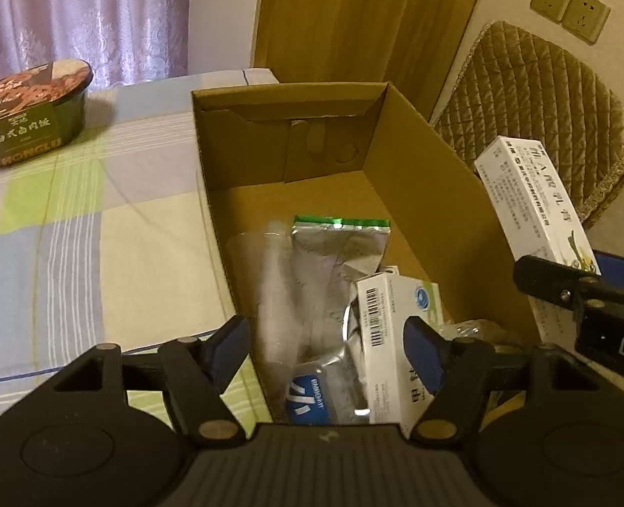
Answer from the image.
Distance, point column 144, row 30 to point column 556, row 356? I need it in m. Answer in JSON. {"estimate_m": 1.509}
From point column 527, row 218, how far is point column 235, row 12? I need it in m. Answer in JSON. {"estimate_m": 0.707}
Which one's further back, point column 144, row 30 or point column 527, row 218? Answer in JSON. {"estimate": "point column 144, row 30"}
